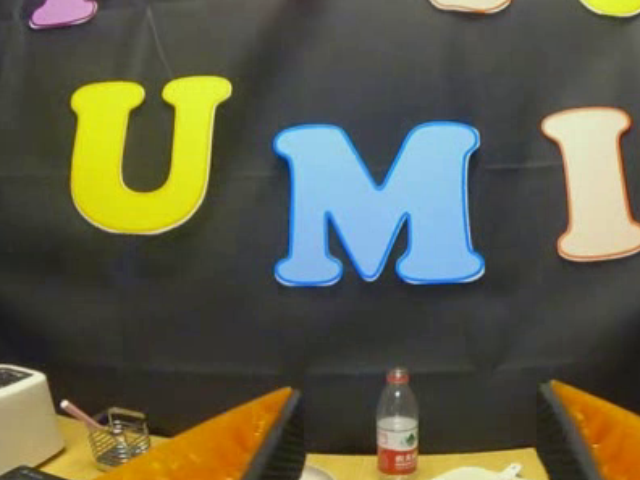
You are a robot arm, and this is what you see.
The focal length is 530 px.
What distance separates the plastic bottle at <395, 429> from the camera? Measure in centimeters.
69.5

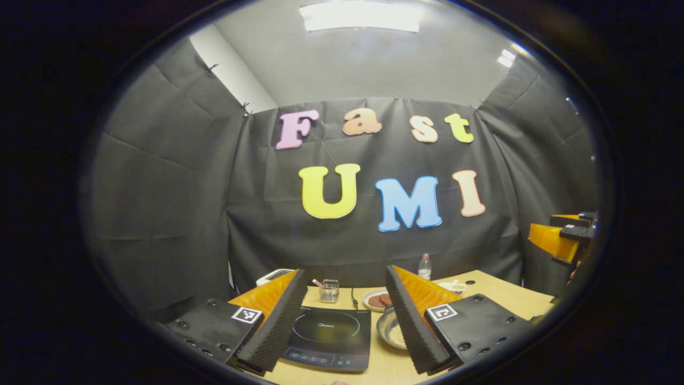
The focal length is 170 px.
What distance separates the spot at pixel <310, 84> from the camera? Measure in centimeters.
217.1

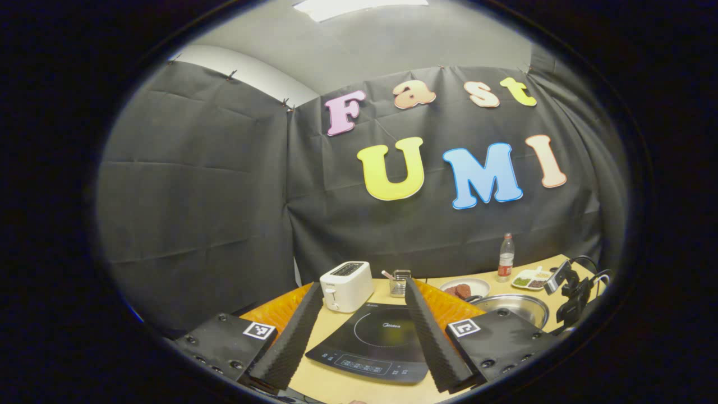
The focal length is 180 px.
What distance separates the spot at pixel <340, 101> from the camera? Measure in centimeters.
108.0

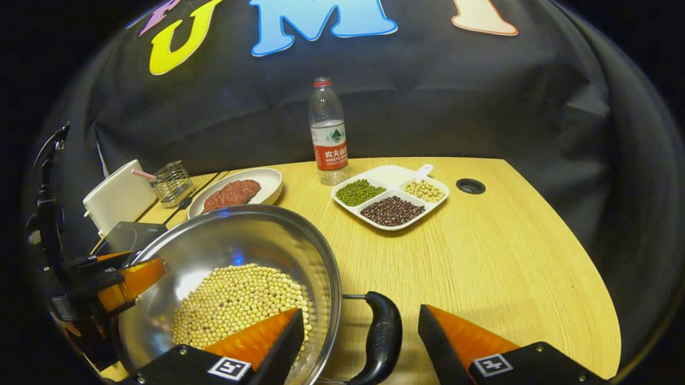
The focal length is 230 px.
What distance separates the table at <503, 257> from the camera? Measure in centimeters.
20.8

